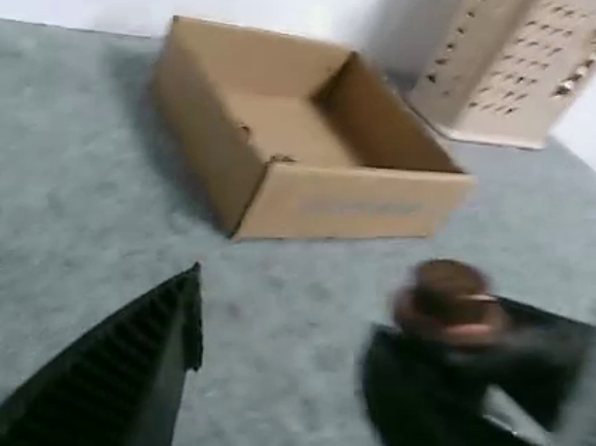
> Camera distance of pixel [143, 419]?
3.6 in
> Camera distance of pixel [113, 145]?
13.5 in
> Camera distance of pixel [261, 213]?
12.9 in
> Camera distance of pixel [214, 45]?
17.1 in
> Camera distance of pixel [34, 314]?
9.6 in
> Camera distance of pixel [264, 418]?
10.2 in
